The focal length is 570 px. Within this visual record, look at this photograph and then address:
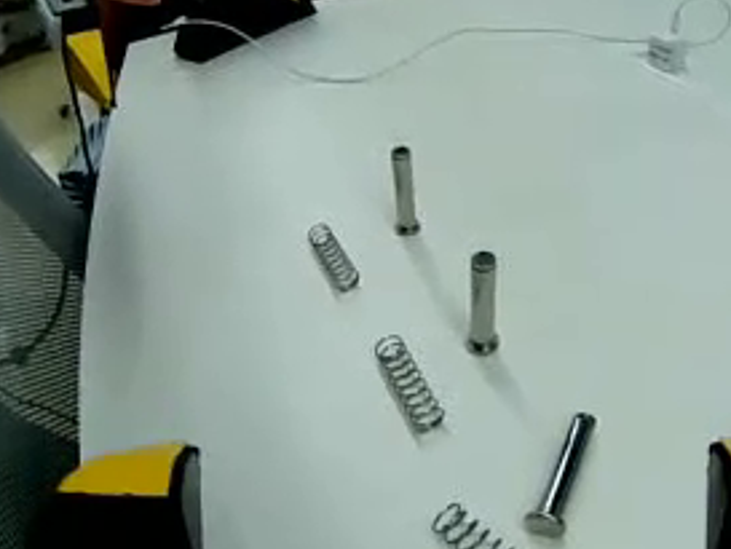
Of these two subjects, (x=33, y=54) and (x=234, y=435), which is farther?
(x=33, y=54)

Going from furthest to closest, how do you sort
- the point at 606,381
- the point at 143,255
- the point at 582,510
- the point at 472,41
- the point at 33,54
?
1. the point at 33,54
2. the point at 472,41
3. the point at 143,255
4. the point at 606,381
5. the point at 582,510

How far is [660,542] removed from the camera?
0.188m

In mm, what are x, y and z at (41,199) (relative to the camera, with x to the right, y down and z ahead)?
(-255, -47, 387)

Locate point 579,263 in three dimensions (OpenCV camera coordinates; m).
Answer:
(0.127, -0.004, 0.319)

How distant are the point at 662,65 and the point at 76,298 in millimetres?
605

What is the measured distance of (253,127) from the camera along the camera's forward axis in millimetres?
505

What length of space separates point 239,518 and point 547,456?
13.6cm

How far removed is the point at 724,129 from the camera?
416 millimetres

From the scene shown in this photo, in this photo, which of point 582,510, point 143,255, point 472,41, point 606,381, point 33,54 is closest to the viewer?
point 582,510

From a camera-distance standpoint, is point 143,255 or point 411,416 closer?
point 411,416

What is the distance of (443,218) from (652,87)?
304mm

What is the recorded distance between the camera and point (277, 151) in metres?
0.466

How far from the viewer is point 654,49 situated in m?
0.511

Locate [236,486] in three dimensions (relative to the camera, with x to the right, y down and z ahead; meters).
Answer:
(-0.060, 0.096, 0.239)

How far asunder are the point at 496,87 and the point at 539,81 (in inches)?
1.87

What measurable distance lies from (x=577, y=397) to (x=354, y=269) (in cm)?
14.6

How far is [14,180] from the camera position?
0.366 meters

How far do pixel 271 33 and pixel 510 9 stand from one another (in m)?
0.345

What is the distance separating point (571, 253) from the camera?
0.326 metres

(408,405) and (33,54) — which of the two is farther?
(33,54)

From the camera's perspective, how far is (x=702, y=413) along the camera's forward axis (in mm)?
227

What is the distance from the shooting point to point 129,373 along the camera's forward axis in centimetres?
29.5
